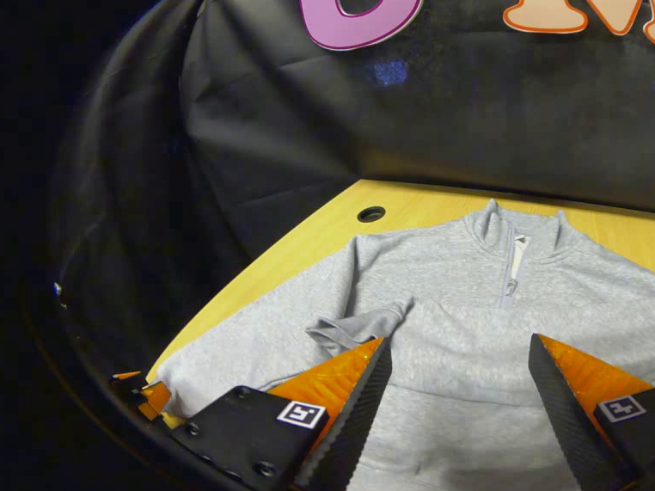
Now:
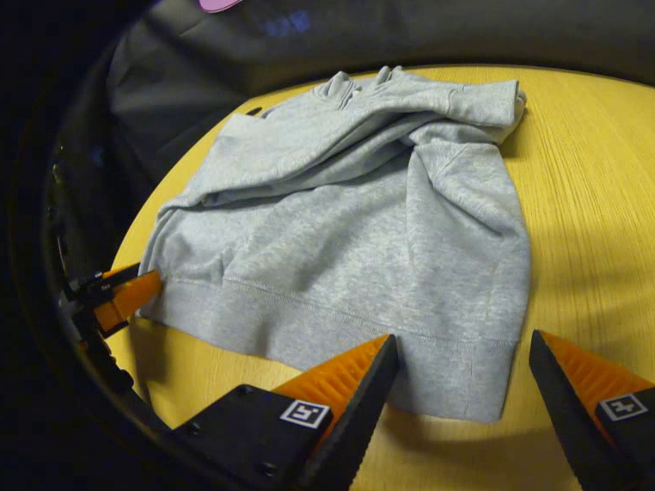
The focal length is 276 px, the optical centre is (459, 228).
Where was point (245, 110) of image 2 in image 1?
[362, 201]
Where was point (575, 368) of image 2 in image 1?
on the gripper
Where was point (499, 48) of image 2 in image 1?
out of view
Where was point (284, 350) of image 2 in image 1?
out of view
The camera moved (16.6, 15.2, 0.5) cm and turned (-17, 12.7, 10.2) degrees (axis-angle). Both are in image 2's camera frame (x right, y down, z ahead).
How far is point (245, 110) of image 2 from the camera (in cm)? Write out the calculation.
Same point in image 1: (362, 201)
Lens distortion: too large to triangulate
Depth by eye ≈ 44.1 cm
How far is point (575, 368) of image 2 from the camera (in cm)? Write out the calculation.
Same point in image 1: it moves with the camera, so can't triangulate
Depth by eye ≈ 10.0 cm
